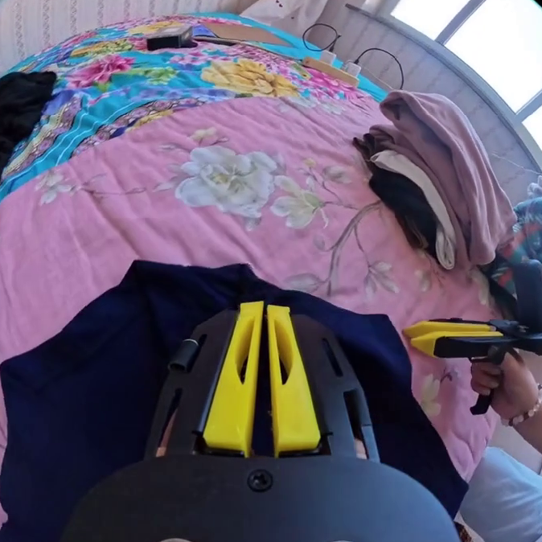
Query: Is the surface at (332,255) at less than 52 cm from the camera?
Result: Yes.
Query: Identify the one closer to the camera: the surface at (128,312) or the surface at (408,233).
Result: surface at (128,312)
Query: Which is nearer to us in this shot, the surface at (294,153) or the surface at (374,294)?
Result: surface at (374,294)
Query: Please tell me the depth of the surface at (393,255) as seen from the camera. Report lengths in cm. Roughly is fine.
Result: 32
